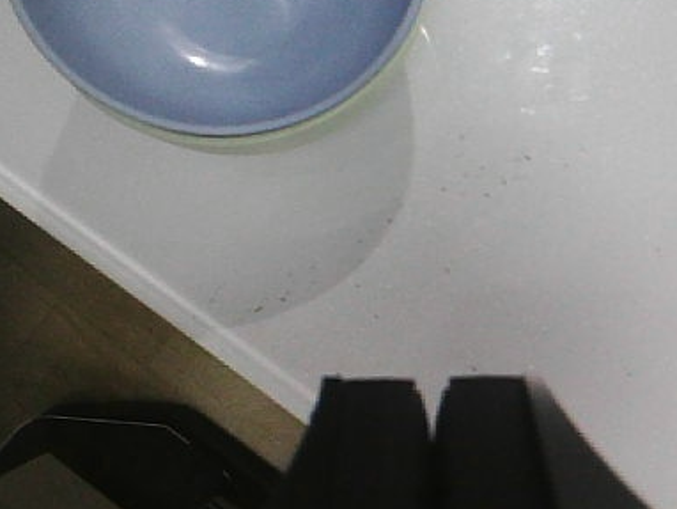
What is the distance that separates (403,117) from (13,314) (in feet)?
2.986

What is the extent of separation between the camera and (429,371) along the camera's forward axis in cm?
31.0

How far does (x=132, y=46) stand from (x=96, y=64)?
28 millimetres

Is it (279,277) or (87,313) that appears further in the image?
(87,313)

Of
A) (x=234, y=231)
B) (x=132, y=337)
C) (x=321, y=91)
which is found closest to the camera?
(x=321, y=91)

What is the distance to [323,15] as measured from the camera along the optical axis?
330 millimetres

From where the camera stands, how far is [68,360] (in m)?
1.107

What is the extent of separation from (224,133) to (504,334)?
0.121m

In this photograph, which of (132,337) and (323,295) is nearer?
(323,295)

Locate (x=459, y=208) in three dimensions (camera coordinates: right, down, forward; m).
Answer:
(0.045, -0.017, 0.322)

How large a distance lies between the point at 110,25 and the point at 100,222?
0.073 meters

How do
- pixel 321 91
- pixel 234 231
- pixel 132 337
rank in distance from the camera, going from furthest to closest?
1. pixel 132 337
2. pixel 234 231
3. pixel 321 91

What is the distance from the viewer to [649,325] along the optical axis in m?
0.304

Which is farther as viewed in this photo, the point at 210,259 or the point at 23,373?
the point at 23,373

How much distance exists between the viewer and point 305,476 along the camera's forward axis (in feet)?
0.303

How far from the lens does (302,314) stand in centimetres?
32.0

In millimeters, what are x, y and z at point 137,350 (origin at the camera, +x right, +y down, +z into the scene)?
(-243, 115, 1099)

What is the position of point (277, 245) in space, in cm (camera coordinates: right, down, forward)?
(-2.3, -0.3, 32.8)

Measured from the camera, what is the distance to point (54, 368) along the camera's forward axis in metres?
1.107

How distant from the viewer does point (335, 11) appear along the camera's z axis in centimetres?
32.8

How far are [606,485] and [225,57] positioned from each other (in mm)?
275

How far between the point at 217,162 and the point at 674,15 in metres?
0.188

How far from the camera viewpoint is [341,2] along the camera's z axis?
1.075 feet
